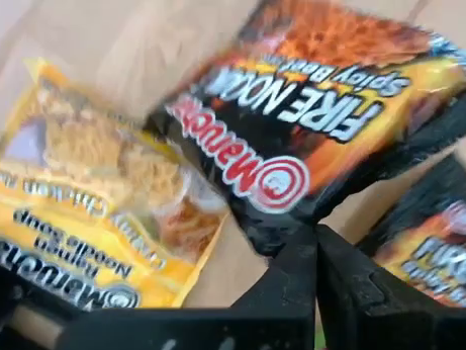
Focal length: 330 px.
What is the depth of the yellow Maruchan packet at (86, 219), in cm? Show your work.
True size: about 10.9 cm
Edges: (48, 291), (137, 127)
Size in the image = sqrt((137 - 48)^2 + (291 - 127)^2) = 187 px
Depth = focal length * true size / size in the image = 330 * 10.9 / 187 = 19.2 cm
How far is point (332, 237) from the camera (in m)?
0.092
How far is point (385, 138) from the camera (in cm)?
9.7
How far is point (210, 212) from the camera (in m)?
0.194
